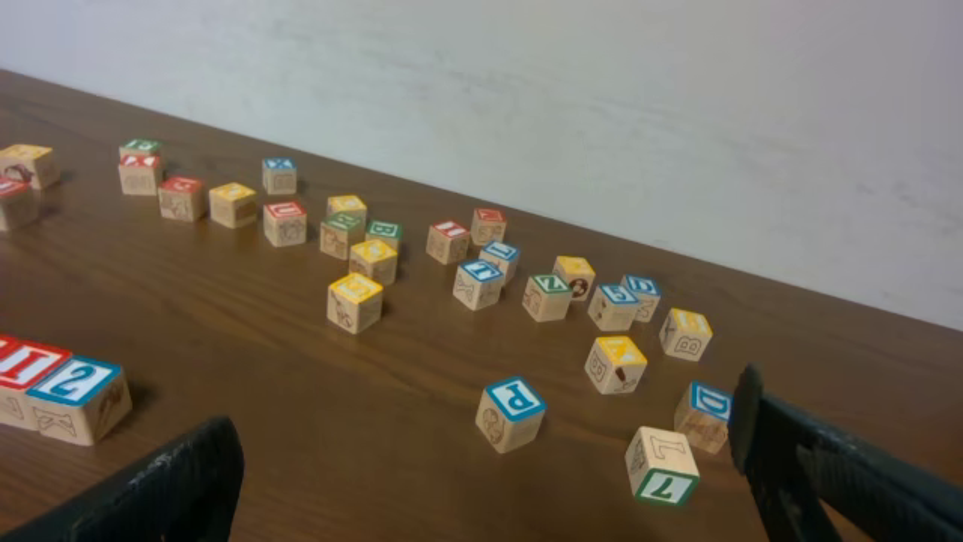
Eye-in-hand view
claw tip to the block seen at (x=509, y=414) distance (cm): 19.7
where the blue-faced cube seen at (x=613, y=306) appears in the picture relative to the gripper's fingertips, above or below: above
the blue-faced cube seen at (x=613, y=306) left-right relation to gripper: right
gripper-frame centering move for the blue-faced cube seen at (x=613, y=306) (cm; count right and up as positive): [11.4, -13.0]
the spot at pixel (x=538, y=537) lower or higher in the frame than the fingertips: lower
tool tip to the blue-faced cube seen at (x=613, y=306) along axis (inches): 11.6
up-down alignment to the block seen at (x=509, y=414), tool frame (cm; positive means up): -12.4
